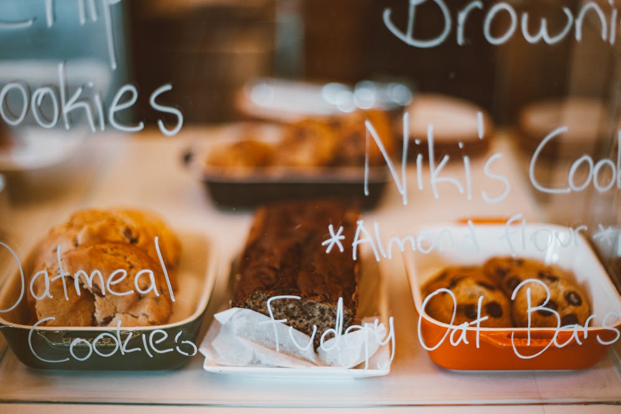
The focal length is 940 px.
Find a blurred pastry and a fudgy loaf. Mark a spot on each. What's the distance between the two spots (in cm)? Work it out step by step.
Blurred pastry: at (242, 154), depth ≈ 99.5 cm
Fudgy loaf: at (300, 264), depth ≈ 77.6 cm
Gap in the image plane ≈ 12.1 cm
Depth gap = 99.5 − 77.6 = 21.9 cm
Distance = √(gap in the image plane² + depth gap²) = √(12.1² + 21.9²) = 25.0 cm
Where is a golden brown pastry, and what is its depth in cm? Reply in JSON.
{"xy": [104, 291], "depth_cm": 73.5}
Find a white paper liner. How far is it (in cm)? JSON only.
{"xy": [262, 343], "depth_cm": 74.5}
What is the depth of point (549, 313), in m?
0.747
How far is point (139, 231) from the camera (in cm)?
78.9
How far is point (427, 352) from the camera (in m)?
0.766
